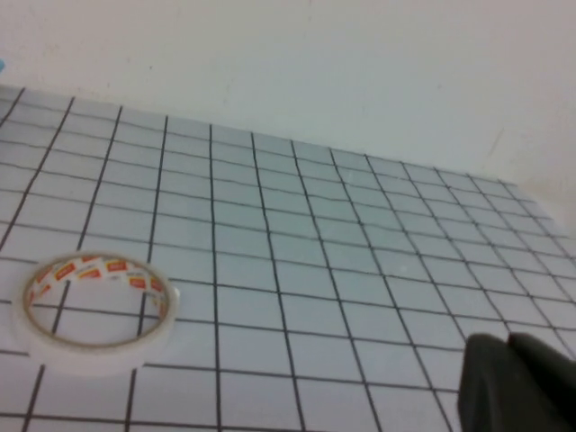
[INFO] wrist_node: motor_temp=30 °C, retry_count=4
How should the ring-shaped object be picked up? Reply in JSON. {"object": "ring-shaped object", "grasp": "pinch the rim with one finger inside the hole and one outside", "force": "gentle"}
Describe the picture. A pale ring like a roll of tape, with red and white markings inside, lies on a light surface marked with a dark grid, and a dark blurry shape is in the lower right corner.
Is the tape roll @ (90,311) less than 0.26 m out from the lens? Yes or no? No
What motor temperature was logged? The logged motor temperature was 30 °C.
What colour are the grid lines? dark grey or black
